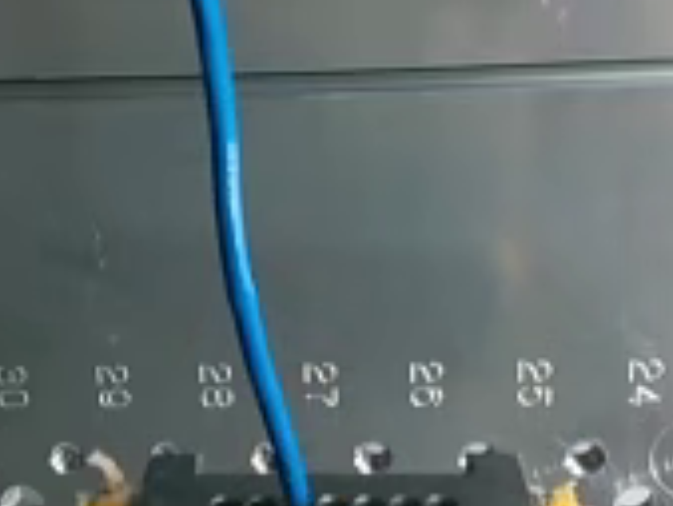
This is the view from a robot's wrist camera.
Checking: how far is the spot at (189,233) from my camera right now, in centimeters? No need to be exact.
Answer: 22 cm
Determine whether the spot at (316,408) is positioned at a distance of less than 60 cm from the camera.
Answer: yes
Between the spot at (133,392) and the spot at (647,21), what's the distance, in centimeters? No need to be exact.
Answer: 11 cm
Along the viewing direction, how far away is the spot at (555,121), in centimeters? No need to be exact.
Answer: 21 cm
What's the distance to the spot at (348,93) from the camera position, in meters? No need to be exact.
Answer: 0.21 m
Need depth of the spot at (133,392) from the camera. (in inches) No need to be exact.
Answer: 9 in
